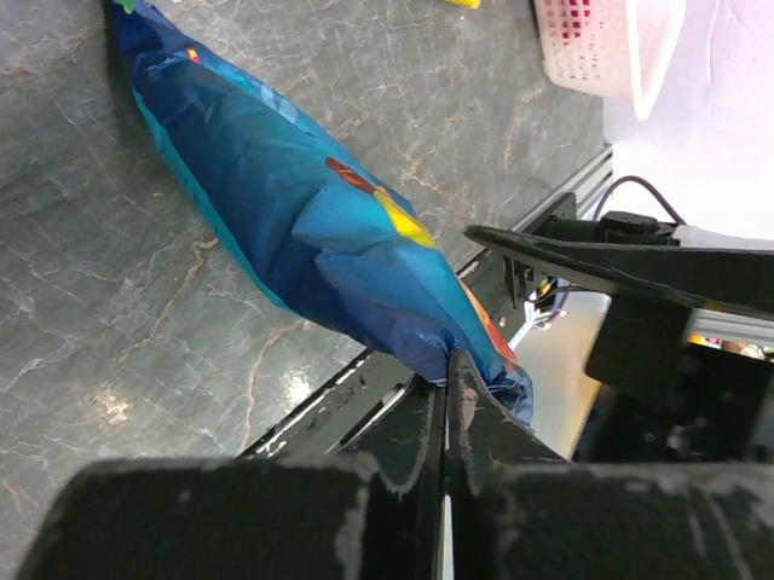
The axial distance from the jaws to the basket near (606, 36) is 397 millimeters.
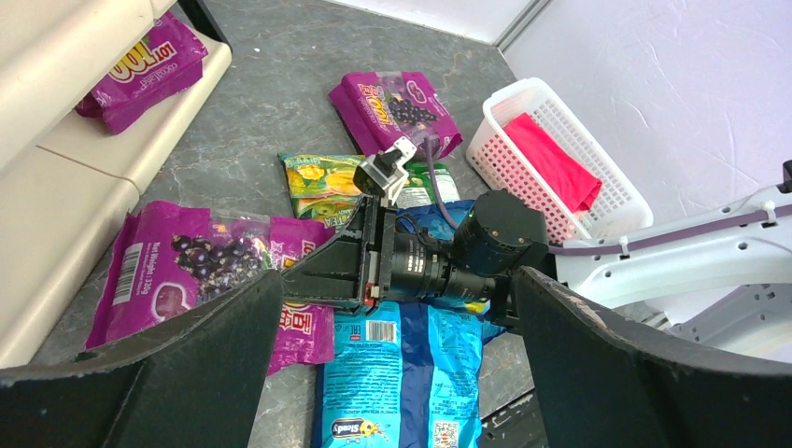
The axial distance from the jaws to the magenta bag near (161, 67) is 282 millimeters.
